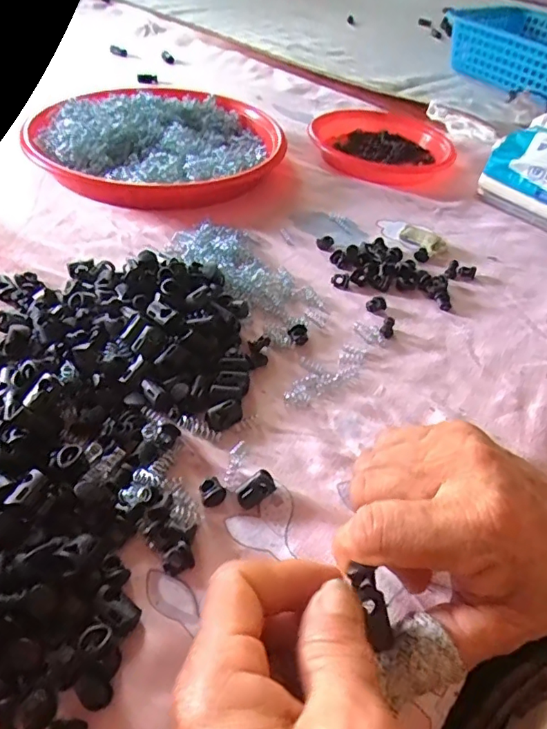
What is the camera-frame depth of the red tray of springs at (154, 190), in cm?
53.2
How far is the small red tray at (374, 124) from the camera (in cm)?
61.6
